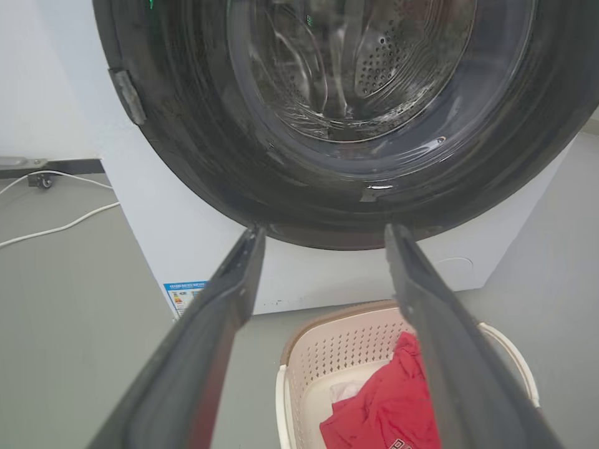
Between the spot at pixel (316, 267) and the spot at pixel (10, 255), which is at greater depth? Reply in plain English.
Between the spot at pixel (316, 267) and the spot at pixel (10, 255), the greater distance from the camera belongs to the spot at pixel (10, 255).

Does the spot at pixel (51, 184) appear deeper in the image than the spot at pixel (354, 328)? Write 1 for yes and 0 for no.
1

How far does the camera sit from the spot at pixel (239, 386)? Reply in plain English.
The spot at pixel (239, 386) lies at roughly 53.2 cm from the camera.

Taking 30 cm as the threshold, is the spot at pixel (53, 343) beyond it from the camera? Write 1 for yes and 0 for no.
1

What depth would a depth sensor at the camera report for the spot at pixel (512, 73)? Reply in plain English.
The distance from the camera to the spot at pixel (512, 73) is 30.7 cm.

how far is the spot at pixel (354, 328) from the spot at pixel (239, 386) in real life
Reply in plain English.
Measured point to point, the spot at pixel (239, 386) and the spot at pixel (354, 328) are 22.4 cm apart.

